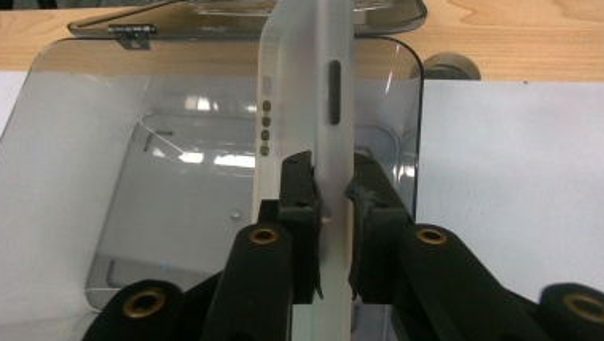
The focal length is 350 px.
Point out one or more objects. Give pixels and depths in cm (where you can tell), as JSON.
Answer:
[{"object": "box", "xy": [117, 212], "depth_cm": 27.8}, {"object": "case", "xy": [317, 107]}]

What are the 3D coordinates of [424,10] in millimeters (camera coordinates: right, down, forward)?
(106, -139, 299)

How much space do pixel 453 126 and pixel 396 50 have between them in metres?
0.106

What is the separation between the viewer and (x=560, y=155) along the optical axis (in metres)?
0.232

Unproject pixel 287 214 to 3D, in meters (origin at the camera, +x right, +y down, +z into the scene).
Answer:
(-0.003, 0.010, 0.079)

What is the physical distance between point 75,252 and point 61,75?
0.422ft

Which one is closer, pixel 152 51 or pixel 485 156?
pixel 152 51

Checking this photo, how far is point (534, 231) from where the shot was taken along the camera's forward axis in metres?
0.221

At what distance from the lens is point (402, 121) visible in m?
0.257

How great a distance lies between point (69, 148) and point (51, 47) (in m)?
0.069

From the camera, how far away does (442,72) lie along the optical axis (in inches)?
11.21

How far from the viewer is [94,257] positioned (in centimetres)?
27.0

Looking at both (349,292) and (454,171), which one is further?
(454,171)

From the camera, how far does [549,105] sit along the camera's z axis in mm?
243

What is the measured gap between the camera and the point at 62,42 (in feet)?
0.682

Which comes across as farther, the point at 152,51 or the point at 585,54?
the point at 585,54

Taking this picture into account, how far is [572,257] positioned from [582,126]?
0.289 feet

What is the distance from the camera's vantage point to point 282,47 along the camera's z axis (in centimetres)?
20.0
